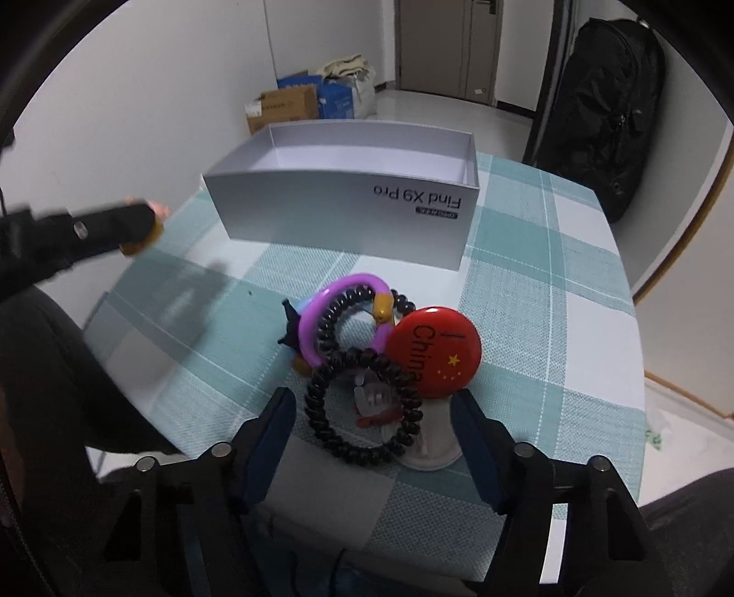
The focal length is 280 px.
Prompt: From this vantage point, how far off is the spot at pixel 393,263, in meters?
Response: Looks like 0.182 m.

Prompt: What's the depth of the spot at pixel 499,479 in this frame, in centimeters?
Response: The spot at pixel 499,479 sits about 6.3 cm away.

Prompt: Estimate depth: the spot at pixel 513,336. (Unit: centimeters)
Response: Estimated at 14.9 cm.

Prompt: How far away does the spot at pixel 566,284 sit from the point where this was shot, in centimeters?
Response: It's about 16.8 cm away.

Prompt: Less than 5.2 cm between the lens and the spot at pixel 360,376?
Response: no

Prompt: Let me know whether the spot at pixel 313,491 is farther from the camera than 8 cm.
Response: yes

